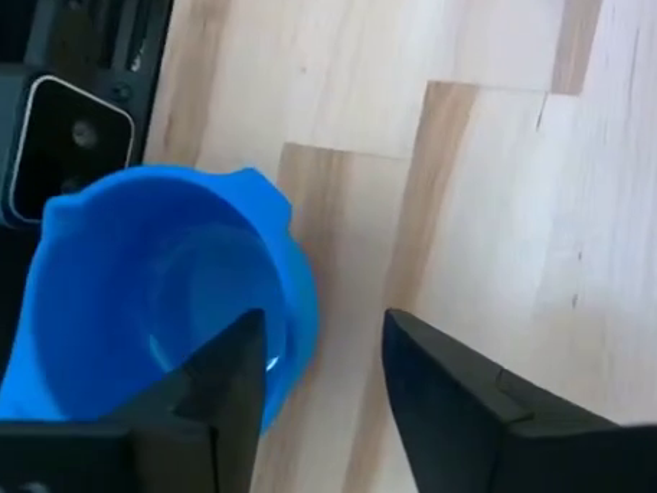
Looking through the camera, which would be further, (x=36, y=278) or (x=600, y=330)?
(x=600, y=330)

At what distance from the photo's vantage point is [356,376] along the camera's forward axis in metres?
0.150

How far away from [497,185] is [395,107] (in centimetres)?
4.0

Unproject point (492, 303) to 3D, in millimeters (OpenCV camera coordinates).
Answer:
(48, 17, 143)

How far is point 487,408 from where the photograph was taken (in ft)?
0.210

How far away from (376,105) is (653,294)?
0.095 meters

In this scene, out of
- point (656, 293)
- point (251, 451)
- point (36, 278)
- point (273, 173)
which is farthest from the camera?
point (273, 173)

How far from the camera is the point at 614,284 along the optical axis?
13.7cm

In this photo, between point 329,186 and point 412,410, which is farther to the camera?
point 329,186

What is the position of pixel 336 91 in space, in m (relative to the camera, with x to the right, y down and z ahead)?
(0.002, -0.051, 0.156)

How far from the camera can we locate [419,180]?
0.489 ft

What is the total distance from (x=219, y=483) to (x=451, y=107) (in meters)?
0.126

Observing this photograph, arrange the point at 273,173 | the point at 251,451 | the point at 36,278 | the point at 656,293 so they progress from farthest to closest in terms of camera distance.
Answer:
1. the point at 273,173
2. the point at 656,293
3. the point at 36,278
4. the point at 251,451

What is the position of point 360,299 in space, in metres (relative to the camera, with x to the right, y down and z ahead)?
(0.010, 0.017, 0.151)

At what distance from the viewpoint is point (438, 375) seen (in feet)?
0.251

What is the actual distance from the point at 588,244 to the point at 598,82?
1.81 inches

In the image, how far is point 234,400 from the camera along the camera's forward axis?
0.067 metres

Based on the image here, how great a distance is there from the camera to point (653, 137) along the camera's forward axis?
0.137m

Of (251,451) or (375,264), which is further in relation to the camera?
(375,264)

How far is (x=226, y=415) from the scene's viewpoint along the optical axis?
0.063 metres

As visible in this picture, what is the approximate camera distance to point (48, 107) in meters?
0.120

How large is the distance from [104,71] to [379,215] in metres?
0.114

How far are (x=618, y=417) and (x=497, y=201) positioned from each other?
0.068 metres
